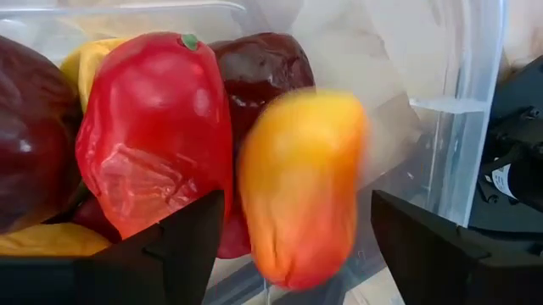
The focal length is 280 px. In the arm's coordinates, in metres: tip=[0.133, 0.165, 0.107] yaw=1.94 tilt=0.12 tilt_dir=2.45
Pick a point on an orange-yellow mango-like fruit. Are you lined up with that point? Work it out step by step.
Orange-yellow mango-like fruit: at (299, 160)
Where the gripper would land: (297, 196)
Gap right in the image ≈ 0.000 m
Gap up in the image ≈ 0.015 m
Image right, in the arm's axes = (cos(yaw), sin(yaw)) = (cos(1.94), sin(1.94)) = (-0.361, 0.933)
Image up, in the arm's axes = (-sin(yaw), cos(yaw)) = (-0.933, -0.361)
Move = gap right × image right + gap up × image up = 0.000 × (-0.361, 0.933) + 0.015 × (-0.933, -0.361) = (-0.014, -0.005) m
Target = tip + move = (0.133, 0.165) + (-0.014, -0.005) = (0.119, 0.160) m
Length of the move = √((-0.014)² + (-0.005)²) = 0.015 m
Lined up (within 0.02 m)? 0.015 < 0.02, so yes
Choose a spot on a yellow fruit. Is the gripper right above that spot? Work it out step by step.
Yellow fruit: at (53, 235)
Where the gripper would land: (297, 196)
Gap right in the image ≈ -0.117 m
Gap up in the image ≈ -0.030 m
Image right, in the arm's axes = (cos(yaw), sin(yaw)) = (cos(1.94), sin(1.94)) = (-0.361, 0.933)
Image up, in the arm's axes = (-sin(yaw), cos(yaw)) = (-0.933, -0.361)
Move = gap right × image right + gap up × image up = -0.117 × (-0.361, 0.933) + (-0.030) × (-0.933, -0.361) = (0.070, -0.098) m
Target = tip + move = (0.133, 0.165) + (0.070, -0.098) = (0.203, 0.067) m
Length of the move = √(0.070² + (-0.098)²) = 0.120 m
Lined up (within 0.02 m)? 0.120 ≥ 0.02, so no
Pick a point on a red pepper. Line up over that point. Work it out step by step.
Red pepper: at (153, 147)
Where the gripper would land: (297, 196)
Gap right in the image ≈ -0.055 m
Gap up in the image ≈ 0.021 m
Image right, in the arm's axes = (cos(yaw), sin(yaw)) = (cos(1.94), sin(1.94)) = (-0.361, 0.933)
Image up, in the arm's axes = (-sin(yaw), cos(yaw)) = (-0.933, -0.361)
Move = gap right × image right + gap up × image up = -0.055 × (-0.361, 0.933) + 0.021 × (-0.933, -0.361) = (0.000, -0.059) m
Target = tip + move = (0.133, 0.165) + (0.000, -0.059) = (0.133, 0.106) m
Length of the move = √(0.000² + (-0.059)²) = 0.059 m
Lined up before the move (within 0.02 m)? 0.059 ≥ 0.02, so no
